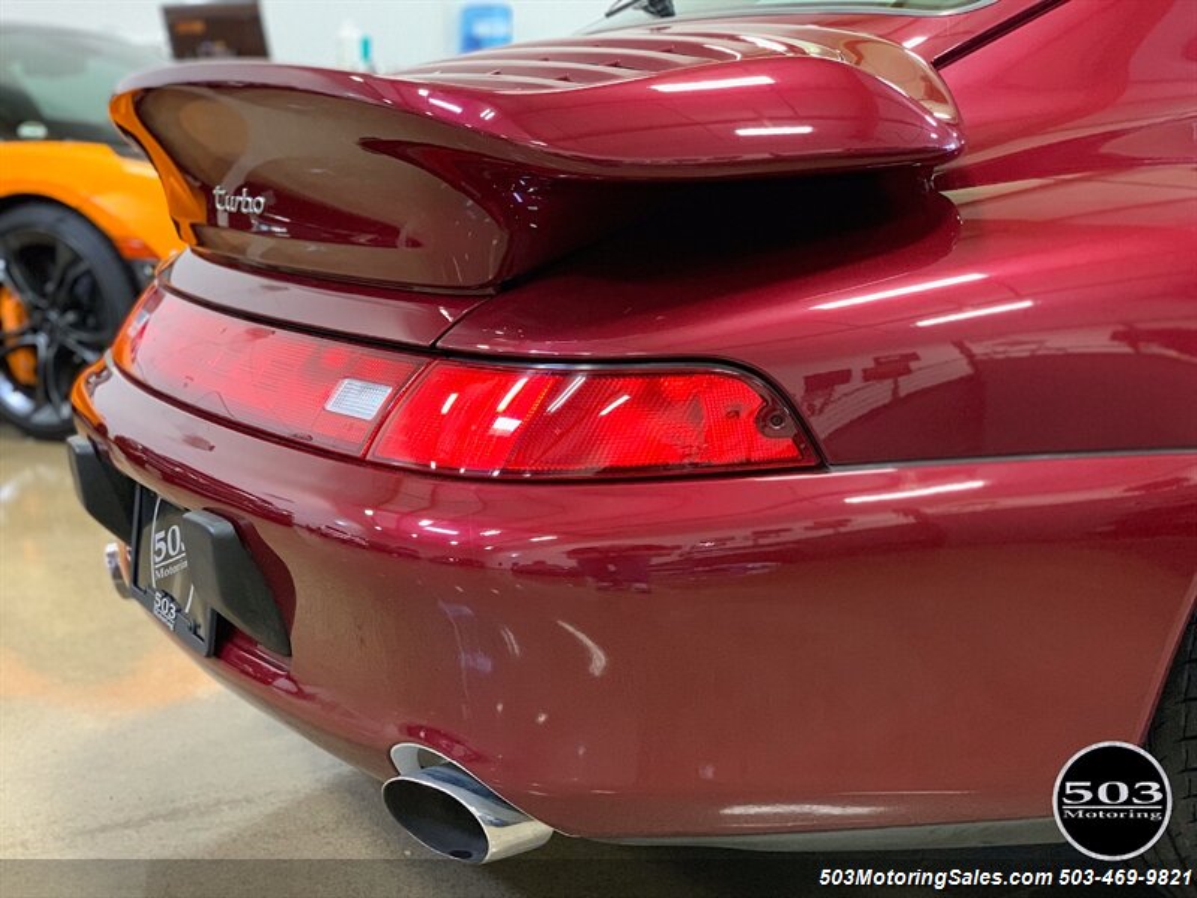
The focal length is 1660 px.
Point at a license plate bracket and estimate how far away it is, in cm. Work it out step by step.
Position in the image: (168, 573)
Endpoints: (138, 488), (202, 654)
Size in pixels = sqrt((202 - 138)^2 + (654 - 488)^2) = 178 px
Actual size ≈ 21.5 cm
Depth = focal length * actual size / size in pixels = 1660 * 21.5 / 178 = 200.5 cm
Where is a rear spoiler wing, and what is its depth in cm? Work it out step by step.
Position in the image: (500, 153)
Endpoints: (165, 183), (955, 111)
Size in pixels = sqrt((955 - 165)^2 + (183 - 111)^2) = 793 px
Actual size ≈ 79.0 cm
Depth = focal length * actual size / size in pixels = 1660 * 79.0 / 793 = 165.4 cm
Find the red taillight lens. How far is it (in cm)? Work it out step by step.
Position in the image: (460, 403)
Endpoints: (118, 361), (813, 451)
Size in pixels = sqrt((813 - 118)^2 + (451 - 361)^2) = 701 px
Actual size ≈ 69.2 cm
Depth = focal length * actual size / size in pixels = 1660 * 69.2 / 701 = 163.9 cm
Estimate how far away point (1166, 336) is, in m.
1.59
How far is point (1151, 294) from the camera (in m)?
1.60
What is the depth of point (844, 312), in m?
1.58
